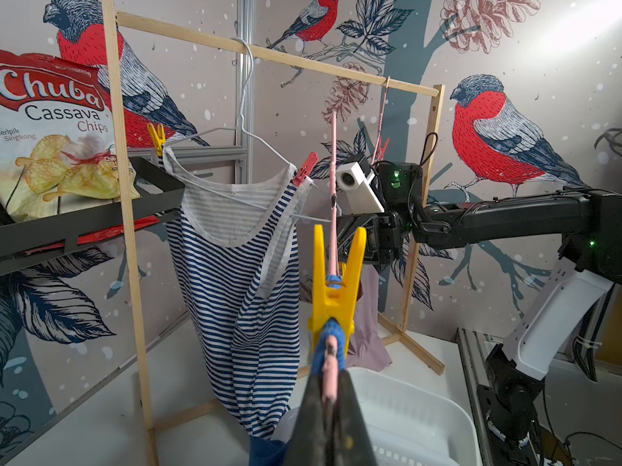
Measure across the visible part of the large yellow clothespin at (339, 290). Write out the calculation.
Physical size ≈ 1.7 cm
Opposite edges: (312, 289), (357, 291)
Apparent size = √((357 - 312)² + (291 - 289)²) = 45 px
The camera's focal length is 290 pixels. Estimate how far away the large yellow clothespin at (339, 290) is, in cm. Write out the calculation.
Depth = focal length · physical size / apparent size = 290 · 1.7 / 45 = 11.0 cm
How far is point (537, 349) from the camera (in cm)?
48.4
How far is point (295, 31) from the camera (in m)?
0.82
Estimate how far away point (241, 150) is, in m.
0.92
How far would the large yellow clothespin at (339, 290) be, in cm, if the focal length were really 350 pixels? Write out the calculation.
Depth = focal length · physical size / apparent size = 350 · 1.7 / 45 = 13.2 cm
